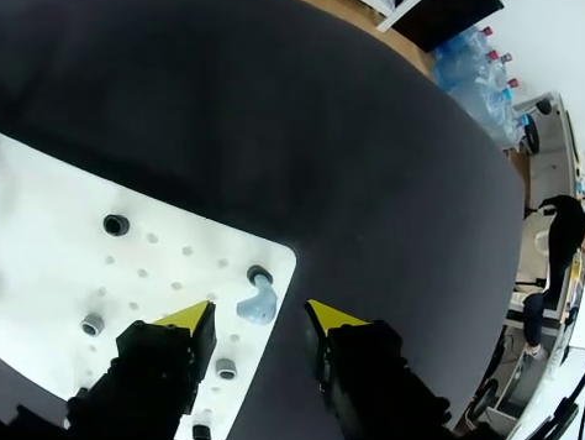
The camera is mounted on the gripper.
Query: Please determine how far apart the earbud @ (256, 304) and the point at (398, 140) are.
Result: roughly 160 mm
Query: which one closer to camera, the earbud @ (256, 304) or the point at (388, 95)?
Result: It's the earbud @ (256, 304).
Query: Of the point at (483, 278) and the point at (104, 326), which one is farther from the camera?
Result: The farther one is the point at (483, 278).
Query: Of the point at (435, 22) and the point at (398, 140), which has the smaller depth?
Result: Should be the point at (398, 140).
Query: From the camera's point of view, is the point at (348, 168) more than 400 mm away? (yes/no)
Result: No.
